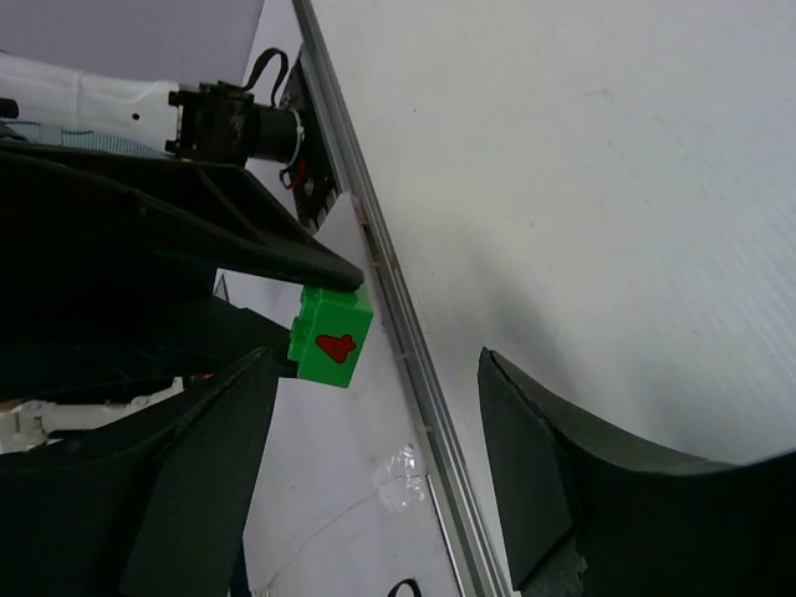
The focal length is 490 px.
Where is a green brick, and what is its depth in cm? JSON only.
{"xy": [332, 322], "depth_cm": 16.6}
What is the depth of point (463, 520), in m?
0.345
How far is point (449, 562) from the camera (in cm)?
35.4
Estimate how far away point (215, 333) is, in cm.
18.8
